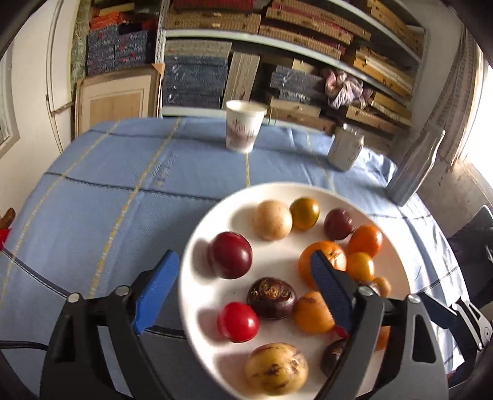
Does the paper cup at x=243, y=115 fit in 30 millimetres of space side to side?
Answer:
Nope
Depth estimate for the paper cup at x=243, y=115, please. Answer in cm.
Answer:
29.0 centimetres
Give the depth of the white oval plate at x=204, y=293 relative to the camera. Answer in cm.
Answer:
13.6 centimetres
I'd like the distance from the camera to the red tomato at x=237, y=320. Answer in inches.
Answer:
4.4 inches
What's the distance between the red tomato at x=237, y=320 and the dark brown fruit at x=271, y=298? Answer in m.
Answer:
0.035 metres
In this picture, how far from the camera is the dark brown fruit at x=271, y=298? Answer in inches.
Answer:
5.3 inches
